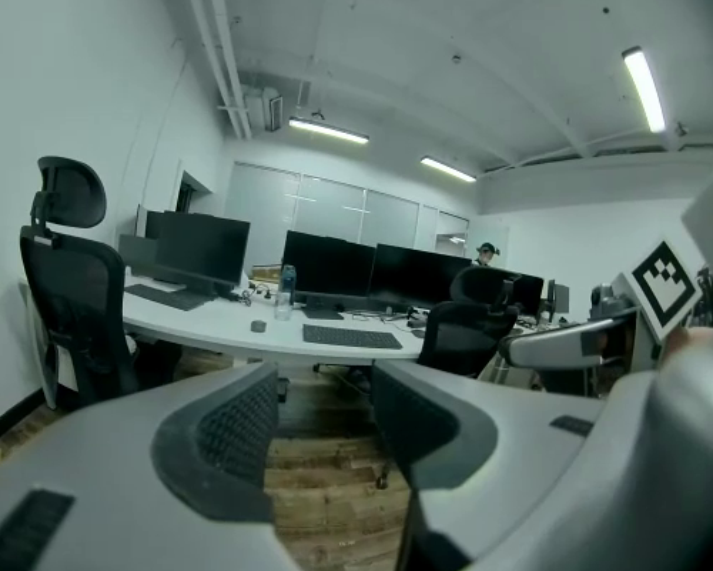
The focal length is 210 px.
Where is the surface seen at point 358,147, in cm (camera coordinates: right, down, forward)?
(10.2, -243.7, 338.5)

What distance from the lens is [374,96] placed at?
2.376 m

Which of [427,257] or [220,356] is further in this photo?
[220,356]

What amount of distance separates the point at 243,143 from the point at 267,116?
647mm

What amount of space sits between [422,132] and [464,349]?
392.8 cm

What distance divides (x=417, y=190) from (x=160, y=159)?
4.031 metres

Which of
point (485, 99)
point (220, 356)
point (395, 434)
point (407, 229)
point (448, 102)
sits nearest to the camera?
point (395, 434)

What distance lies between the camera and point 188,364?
1.476m

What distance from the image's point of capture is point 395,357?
0.879m

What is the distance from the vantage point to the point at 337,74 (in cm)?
211.6

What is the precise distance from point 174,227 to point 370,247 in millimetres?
1109

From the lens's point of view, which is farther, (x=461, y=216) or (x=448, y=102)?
(x=461, y=216)

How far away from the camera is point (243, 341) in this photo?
67.1 cm

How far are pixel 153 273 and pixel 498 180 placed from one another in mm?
5618

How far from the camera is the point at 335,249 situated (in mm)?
1149

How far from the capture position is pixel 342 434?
127.6cm

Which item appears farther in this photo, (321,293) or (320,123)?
(320,123)

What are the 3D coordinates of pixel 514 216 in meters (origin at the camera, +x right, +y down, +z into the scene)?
(3.071, -1.228, 3.639)

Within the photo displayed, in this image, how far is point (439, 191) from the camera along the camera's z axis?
4069 millimetres

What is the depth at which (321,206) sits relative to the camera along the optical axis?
339.0cm

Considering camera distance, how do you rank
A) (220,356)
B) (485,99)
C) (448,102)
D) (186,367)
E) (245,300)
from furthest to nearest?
(448,102) > (485,99) > (220,356) > (186,367) > (245,300)

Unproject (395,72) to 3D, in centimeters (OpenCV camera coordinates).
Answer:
(63.4, -274.3, 204.4)

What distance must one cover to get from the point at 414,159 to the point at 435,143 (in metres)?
0.537
